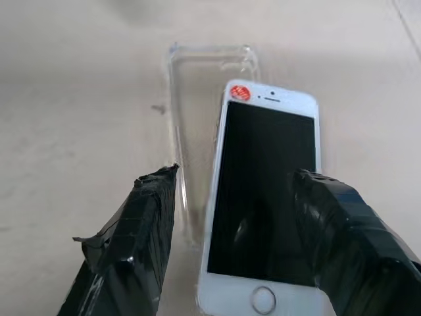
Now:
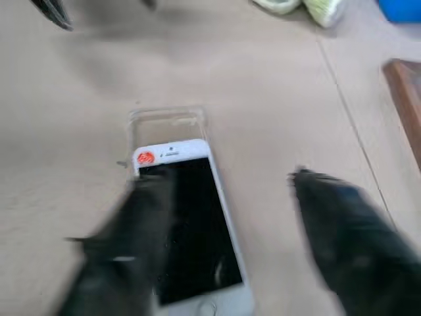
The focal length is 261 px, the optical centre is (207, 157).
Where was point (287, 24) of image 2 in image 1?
out of view
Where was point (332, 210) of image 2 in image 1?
on the gripper
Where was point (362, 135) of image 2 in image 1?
out of view
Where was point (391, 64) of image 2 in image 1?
out of view
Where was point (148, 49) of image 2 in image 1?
out of view
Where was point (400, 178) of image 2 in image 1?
out of view
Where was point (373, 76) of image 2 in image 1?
out of view
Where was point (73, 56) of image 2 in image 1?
out of view
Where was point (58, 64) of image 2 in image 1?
out of view
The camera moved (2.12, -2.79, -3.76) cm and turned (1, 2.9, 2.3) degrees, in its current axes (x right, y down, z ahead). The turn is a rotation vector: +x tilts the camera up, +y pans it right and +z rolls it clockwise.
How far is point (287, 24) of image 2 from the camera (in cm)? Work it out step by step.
In image 1: out of view, so can't triangulate
Depth ≈ 27.2 cm
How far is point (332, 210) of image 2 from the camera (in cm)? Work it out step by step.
In image 1: it moves with the camera, so can't triangulate
Depth ≈ 7.1 cm
